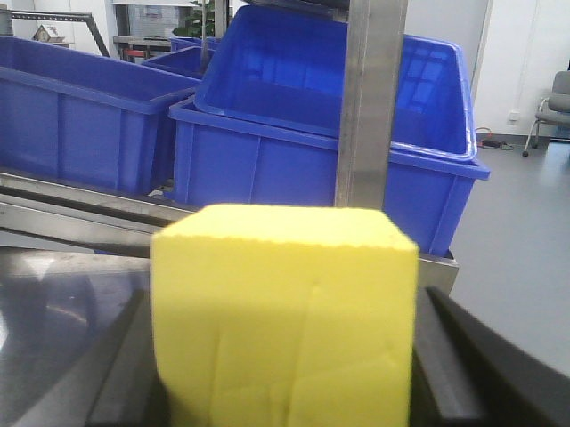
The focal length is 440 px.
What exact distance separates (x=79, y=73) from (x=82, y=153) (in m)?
0.292

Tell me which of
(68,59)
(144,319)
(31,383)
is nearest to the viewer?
(144,319)

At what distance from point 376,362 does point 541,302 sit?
2153mm

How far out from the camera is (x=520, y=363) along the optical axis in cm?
7.7

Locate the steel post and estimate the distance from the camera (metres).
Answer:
(370, 108), 0.540 metres

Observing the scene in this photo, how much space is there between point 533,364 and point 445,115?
77.3 cm

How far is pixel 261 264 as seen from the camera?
77 mm

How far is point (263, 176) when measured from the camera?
0.663 metres

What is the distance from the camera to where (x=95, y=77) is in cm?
89.4

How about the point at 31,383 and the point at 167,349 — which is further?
the point at 31,383

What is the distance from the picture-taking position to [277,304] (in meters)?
0.079

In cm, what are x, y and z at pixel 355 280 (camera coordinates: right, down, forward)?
(1.3, 1.4, 7.8)

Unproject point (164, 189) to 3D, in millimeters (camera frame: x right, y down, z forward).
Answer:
(-204, -15, 754)

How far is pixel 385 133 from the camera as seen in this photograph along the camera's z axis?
0.547 m

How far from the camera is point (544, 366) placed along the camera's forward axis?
0.078 meters

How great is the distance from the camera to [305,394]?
0.084 metres

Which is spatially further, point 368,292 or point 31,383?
point 31,383

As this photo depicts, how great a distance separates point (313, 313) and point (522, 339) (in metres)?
1.872

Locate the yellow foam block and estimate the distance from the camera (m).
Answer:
(285, 311), 0.079 m
